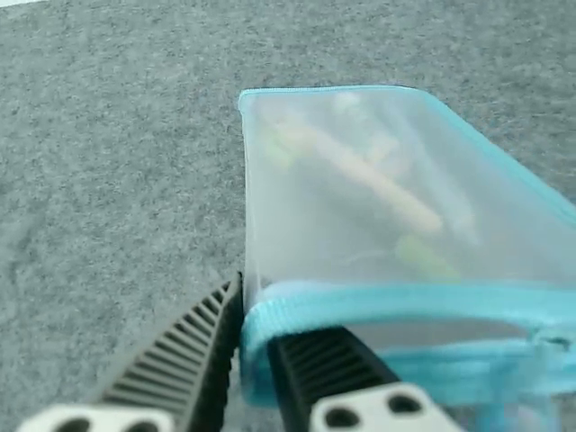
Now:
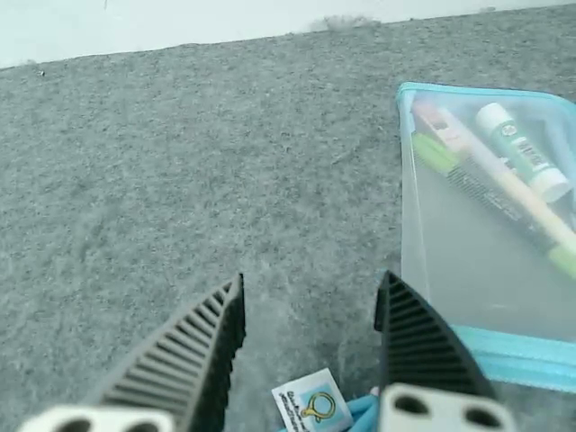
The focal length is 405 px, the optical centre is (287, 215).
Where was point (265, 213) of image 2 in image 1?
[209, 210]
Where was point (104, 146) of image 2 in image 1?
[17, 135]
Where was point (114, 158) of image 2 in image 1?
[31, 151]
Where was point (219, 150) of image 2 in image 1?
[151, 133]
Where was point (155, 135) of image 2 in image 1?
[75, 117]
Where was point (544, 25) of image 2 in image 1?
out of view
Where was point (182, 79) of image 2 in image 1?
[98, 39]
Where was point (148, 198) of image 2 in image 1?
[76, 200]
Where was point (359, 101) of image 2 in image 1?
[304, 61]
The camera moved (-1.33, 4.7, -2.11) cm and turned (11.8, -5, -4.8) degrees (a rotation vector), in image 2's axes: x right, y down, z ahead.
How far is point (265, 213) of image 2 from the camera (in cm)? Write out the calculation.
Match in image 1: (209, 210)
Lens distortion: small
With the camera's turn undone = (209, 210) rotated by (-11.8, 5, 4.8) degrees = (241, 289)
Shift in y = 289 - 213 = 76 px
Pixels from centre = 289 - 215 = 74 px
Depth = (focal length * move down - pixels from centre * move ahead) / shift = (405 * 4.7 - 74 * (-2.11)) / 76 = (1903.5 - (-156.14)) / 76 = 2059.64 / 76 = 27.1 cm
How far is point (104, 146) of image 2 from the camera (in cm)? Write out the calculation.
Match in image 1: (17, 135)
Lens distortion: small
With the camera's turn undone = (17, 135) rotated by (-11.8, 5, 4.8) degrees = (74, 202)
Shift in y = 202 - 146 = 56 px
Pixels from centre = 202 - 215 = -13 px
Depth = (focal length * move down - pixels from centre * move ahead) / shift = (405 * 4.7 - (-13) * (-2.11)) / 56 = (1903.5 - 27.43) / 56 = 1876.07 / 56 = 33.5 cm
